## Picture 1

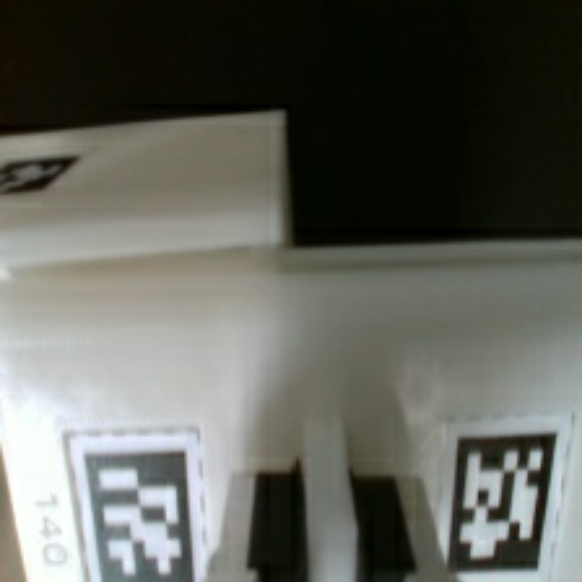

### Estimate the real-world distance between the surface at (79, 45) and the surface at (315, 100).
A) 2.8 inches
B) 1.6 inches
A

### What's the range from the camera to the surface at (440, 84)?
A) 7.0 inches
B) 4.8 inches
B

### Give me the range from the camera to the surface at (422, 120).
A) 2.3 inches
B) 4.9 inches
B

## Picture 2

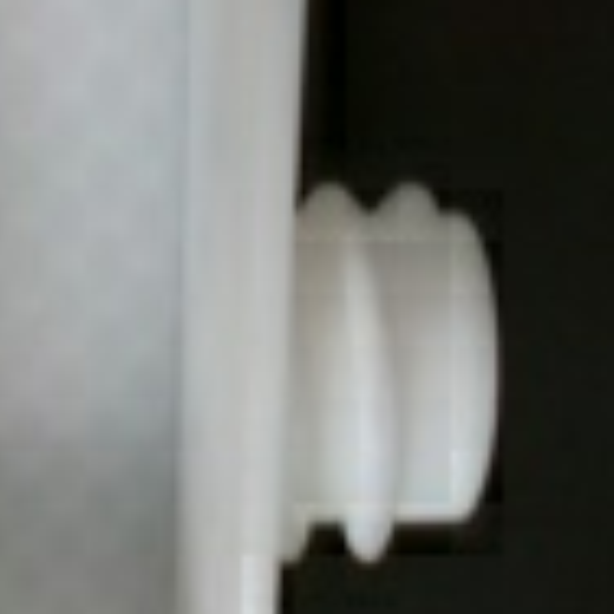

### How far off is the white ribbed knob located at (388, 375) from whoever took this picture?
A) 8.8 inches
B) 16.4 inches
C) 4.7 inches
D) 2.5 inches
C

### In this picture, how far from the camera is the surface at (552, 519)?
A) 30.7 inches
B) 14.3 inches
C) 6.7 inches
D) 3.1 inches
C

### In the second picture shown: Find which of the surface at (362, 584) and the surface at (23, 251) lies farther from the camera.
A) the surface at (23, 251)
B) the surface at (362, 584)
B

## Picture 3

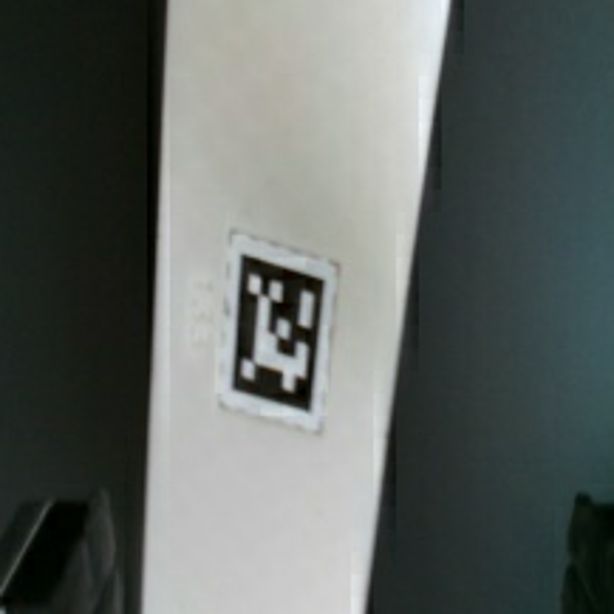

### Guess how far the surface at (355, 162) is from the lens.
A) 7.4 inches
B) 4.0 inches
B

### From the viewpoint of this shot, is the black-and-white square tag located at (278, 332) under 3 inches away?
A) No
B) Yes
A

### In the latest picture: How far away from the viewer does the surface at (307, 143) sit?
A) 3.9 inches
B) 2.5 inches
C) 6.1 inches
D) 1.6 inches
A

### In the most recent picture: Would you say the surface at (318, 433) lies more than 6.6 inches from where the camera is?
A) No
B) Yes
A

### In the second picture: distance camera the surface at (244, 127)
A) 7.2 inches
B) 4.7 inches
B

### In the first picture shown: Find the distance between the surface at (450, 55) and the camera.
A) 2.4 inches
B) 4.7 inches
B

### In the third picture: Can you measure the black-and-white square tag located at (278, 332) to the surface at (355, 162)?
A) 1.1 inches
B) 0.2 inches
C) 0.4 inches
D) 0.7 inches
A

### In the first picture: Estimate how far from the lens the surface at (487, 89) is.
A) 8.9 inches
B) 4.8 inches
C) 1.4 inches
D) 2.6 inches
B

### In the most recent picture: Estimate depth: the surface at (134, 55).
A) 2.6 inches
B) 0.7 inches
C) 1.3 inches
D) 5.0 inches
D

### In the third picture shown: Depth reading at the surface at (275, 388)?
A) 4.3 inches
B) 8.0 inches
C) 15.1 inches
A

